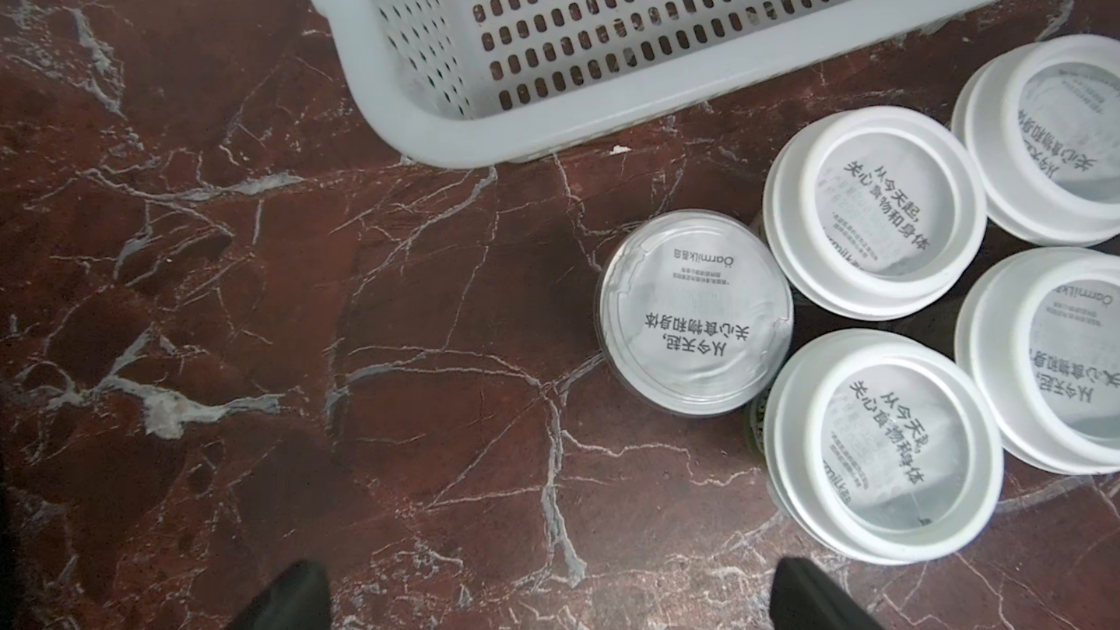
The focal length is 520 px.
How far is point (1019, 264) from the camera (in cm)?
18.3
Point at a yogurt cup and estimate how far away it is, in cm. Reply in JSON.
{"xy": [1071, 116], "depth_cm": 19.5}
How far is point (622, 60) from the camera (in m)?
0.27
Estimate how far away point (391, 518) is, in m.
0.24
